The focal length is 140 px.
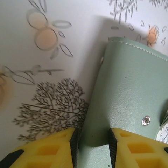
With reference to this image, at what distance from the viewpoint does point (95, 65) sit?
97mm

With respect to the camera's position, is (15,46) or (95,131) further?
(95,131)

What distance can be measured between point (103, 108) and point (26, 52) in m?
0.055

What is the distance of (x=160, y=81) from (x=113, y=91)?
0.140ft

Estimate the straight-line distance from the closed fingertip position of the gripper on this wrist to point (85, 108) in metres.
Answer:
0.019

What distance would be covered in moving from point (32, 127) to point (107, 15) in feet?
0.287

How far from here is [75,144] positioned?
8.4 centimetres

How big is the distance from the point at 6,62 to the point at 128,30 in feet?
0.295

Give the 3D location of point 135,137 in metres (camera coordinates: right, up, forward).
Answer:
(0.028, -0.029, 0.072)

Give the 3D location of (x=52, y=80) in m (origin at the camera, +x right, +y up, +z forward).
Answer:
(-0.019, 0.002, 0.082)

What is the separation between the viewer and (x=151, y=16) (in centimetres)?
12.0

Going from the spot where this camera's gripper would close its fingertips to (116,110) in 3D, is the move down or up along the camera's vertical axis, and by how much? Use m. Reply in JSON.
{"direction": "up", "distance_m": 0.017}

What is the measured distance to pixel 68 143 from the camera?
0.068 metres

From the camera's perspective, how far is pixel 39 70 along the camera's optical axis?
0.076 m

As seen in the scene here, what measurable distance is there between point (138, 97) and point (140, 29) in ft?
0.202

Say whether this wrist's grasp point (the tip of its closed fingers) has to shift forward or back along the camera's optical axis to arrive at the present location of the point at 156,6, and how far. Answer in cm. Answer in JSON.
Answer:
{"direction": "forward", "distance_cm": 2.8}

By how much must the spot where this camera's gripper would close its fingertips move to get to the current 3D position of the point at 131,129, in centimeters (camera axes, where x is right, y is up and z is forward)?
(2.8, 0.1, 0.5)

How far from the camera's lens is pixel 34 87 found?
3.04 inches

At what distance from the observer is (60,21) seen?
0.251 ft

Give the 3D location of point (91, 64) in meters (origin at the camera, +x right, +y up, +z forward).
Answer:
(0.005, 0.014, 0.095)

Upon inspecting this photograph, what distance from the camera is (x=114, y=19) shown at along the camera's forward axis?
97 millimetres

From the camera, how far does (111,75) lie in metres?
0.085

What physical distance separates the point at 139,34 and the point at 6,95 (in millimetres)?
111

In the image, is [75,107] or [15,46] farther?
[75,107]
